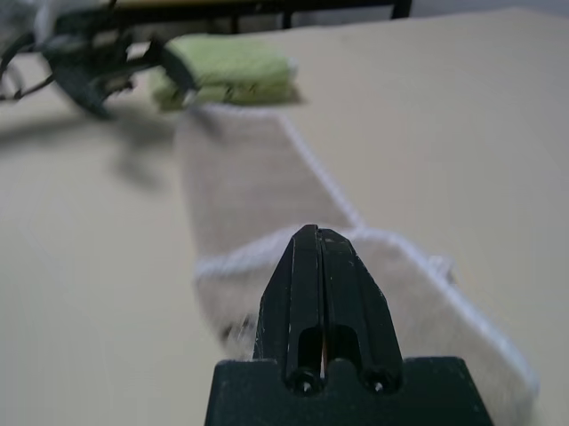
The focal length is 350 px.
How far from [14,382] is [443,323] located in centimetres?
22.1

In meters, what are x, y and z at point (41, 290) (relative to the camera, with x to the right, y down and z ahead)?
(-0.152, 0.048, 0.218)

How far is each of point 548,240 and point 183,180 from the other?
29.1cm

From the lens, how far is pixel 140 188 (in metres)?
0.295

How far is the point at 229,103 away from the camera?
0.426 m

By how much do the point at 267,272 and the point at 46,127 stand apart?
1.032 ft

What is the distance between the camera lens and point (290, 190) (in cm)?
29.1

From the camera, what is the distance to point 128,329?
0.200m

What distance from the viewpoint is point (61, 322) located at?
202 millimetres

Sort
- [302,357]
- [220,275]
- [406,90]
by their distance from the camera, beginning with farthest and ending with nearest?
[406,90] → [220,275] → [302,357]

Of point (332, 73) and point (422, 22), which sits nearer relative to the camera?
point (332, 73)

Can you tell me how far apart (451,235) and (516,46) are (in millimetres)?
577

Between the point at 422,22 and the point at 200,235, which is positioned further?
the point at 422,22

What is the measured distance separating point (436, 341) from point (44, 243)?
0.260 meters

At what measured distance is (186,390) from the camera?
175 mm

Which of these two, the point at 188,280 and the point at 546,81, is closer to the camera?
the point at 188,280

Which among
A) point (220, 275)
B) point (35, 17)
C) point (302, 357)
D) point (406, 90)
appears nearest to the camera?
point (302, 357)

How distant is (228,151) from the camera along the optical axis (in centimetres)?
33.4

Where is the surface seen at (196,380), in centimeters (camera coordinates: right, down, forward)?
(-4.4, 8.6, 18.0)

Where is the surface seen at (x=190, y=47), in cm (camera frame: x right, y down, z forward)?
(-11.7, -21.4, 44.5)

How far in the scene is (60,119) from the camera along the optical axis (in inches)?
14.97

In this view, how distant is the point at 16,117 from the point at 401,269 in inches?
16.81

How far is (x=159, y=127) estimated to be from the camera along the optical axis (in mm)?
372
